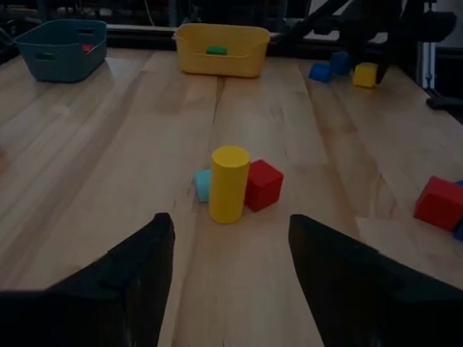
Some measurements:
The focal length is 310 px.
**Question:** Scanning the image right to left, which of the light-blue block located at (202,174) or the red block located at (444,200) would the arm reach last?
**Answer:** The light-blue block.

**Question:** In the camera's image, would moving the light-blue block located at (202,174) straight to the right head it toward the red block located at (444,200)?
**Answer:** Yes.

